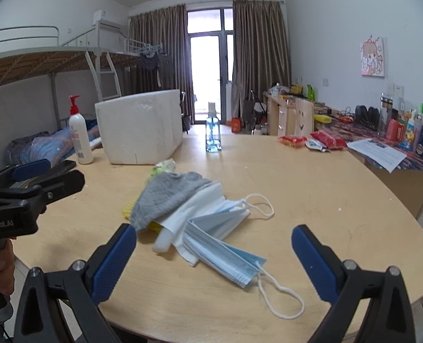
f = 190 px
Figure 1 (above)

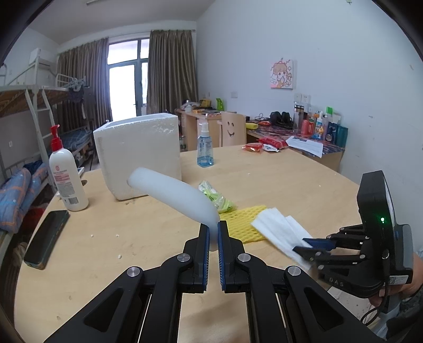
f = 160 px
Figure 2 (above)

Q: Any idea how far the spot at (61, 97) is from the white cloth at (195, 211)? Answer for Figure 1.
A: Close to 118.9 inches.
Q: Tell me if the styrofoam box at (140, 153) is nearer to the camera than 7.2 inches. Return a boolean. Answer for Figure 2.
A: false
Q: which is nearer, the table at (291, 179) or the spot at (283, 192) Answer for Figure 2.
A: The spot at (283, 192) is in front.
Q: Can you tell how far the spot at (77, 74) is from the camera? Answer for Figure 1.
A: About 84.8 inches.
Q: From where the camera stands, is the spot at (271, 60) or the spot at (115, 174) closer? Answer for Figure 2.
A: The spot at (115, 174) is closer to the camera.
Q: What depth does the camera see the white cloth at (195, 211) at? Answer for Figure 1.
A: The white cloth at (195, 211) sits about 9.5 inches away.
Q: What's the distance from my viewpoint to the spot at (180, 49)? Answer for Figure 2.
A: 105.0 inches from the camera.
